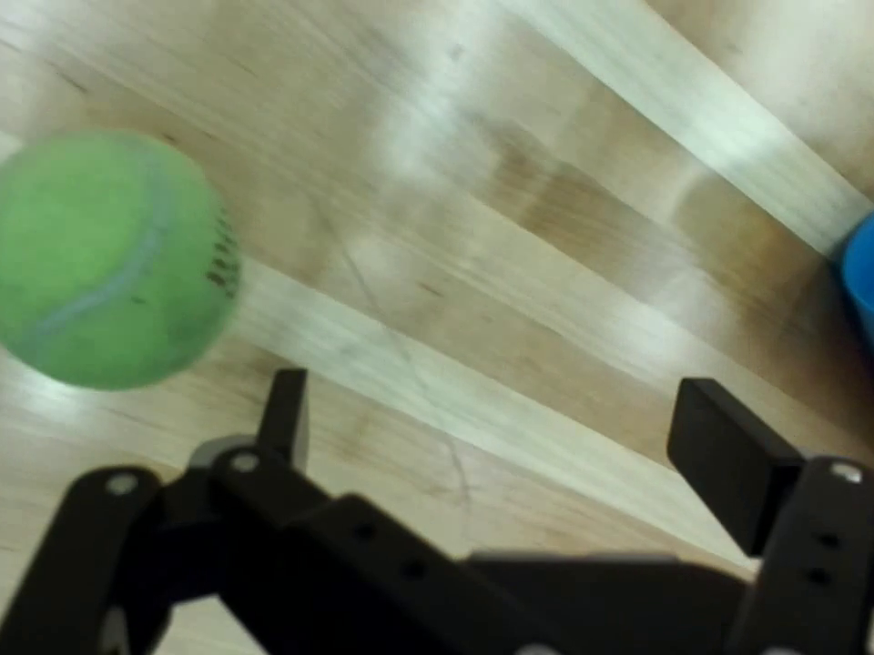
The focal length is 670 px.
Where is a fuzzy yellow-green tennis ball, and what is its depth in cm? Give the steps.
Location: (102, 246)
Opposite edges: (102, 131), (102, 387)
Apparent size = 387 − 131 = 256 px
True size ≈ 6.0 cm
Depth = focal length × true size ÷ apparent size = 670 × 6.0 ÷ 256 = 15.7 cm
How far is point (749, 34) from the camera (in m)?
0.225
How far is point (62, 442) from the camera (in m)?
0.218
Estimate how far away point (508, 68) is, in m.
0.209
